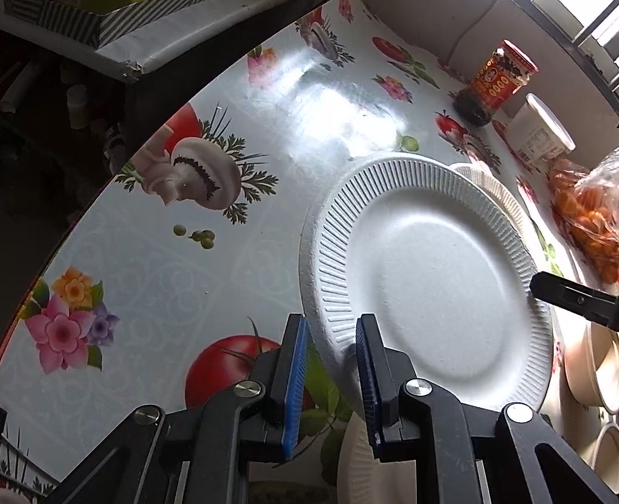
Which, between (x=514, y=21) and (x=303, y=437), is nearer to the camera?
(x=303, y=437)

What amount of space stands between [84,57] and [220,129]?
18.4 centimetres

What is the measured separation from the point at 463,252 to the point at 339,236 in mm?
89

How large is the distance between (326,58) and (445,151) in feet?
0.579

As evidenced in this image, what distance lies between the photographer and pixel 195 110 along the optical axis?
8.37 inches

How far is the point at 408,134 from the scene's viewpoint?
1.079 feet

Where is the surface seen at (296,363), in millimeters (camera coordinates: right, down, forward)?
(-4, 33, 95)

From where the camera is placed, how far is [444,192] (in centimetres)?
18.9

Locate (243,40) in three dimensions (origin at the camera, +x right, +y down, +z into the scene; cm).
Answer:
(-10.5, -31.9, 42.6)

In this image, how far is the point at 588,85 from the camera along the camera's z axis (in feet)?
1.490

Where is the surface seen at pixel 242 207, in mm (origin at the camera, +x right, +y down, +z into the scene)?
(-43, -28, 209)

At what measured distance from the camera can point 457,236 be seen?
0.190 meters

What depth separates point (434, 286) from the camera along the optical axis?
166 mm

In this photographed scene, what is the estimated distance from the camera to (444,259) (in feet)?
0.582

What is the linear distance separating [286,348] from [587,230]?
1.793 feet

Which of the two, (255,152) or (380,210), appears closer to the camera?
(380,210)

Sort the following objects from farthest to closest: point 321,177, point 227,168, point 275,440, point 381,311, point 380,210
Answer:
point 321,177
point 227,168
point 380,210
point 381,311
point 275,440

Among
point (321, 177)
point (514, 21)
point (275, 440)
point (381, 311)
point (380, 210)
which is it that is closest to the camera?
point (275, 440)

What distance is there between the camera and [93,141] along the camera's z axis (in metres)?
0.477

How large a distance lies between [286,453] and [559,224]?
0.536 metres

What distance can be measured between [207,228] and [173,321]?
0.060 metres

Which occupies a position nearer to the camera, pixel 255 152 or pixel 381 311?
pixel 381 311

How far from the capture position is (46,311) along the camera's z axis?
130mm
